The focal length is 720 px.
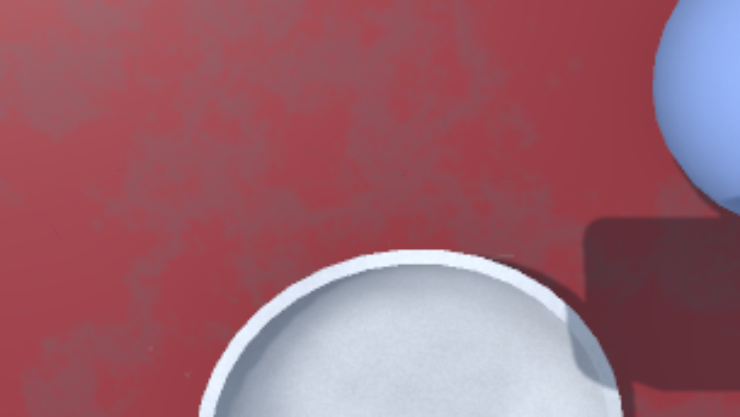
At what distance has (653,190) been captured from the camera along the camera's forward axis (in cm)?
16.2

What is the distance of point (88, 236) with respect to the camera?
0.157 metres

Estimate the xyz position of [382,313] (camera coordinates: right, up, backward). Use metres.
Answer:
(0.003, -0.023, -0.162)

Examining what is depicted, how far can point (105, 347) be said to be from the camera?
0.541 ft

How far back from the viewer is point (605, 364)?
15.1 cm

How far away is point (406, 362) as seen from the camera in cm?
16.6

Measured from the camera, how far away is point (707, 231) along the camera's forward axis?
6.53 inches

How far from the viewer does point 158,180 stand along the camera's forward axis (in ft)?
0.507

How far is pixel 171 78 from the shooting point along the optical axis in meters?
0.149

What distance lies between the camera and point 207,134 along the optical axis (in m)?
0.152
